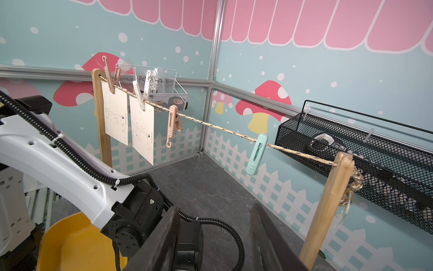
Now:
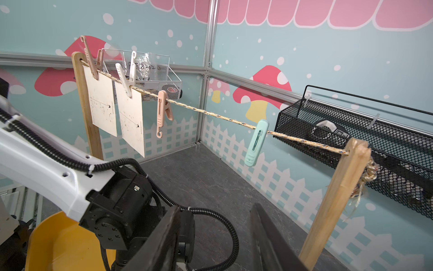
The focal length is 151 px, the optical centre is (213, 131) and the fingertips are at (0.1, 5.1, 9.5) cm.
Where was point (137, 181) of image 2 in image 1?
[152, 195]
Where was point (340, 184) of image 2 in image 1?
[330, 192]
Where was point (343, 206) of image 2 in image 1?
[333, 212]
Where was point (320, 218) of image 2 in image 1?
[314, 224]
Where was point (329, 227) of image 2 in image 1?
[322, 232]
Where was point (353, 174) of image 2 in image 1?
[341, 183]
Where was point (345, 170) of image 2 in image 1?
[333, 180]
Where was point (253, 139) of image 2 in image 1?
[254, 151]
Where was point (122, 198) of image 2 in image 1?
[140, 210]
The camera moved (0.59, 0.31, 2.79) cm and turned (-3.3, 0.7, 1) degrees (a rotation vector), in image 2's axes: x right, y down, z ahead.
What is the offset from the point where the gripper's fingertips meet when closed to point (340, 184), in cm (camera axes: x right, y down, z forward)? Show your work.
Match in image 1: (330, 192)
Lens distortion: small
Corrected for the turn = (330, 192) rotated by (3.3, -0.7, -1) degrees = (326, 180)
Disparity in x = 326 - 340 = -14 px
Pixels from centre = 326 - 213 = 113 px
Depth = (focal length * move right - pixels from centre * move ahead) / disparity = (151 * 0.59 - 113 * 2.79) / (-14) = (89.09 - 315.27) / (-14) = -226.18 / (-14) = 16.2 cm
Right of the camera: about 13.7 cm
Down from the camera: about 5.3 cm
From the fingertips = (right, down, depth) - fingertips = (13.7, 5.3, 16.2) - (0.1, 5.1, 9.5) = (13.6, 0.2, 6.7) cm
Is that point where the fingertips would close? no
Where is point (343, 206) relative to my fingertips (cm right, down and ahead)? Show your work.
Match in image 1: (333, 212)
Lens distortion: small
Corrected for the turn = (333, 212) rotated by (3.3, -0.7, -1) degrees = (328, 198)
Disparity in x = 328 - 343 = -15 px
Pixels from centre = 328 - 213 = 115 px
Depth = (focal length * move right - pixels from centre * move ahead) / disparity = (151 * 0.59 - 115 * 2.79) / (-15) = (89.09 - 320.85) / (-15) = -231.76 / (-15) = 15.5 cm
Right of the camera: about 13.3 cm
Down from the camera: about 7.1 cm
From the fingertips = (right, down, depth) - fingertips = (13.3, 7.1, 15.5) - (0.1, 5.1, 9.5) = (13.2, 2.0, 6.0) cm
Is that point where the fingertips would close? no
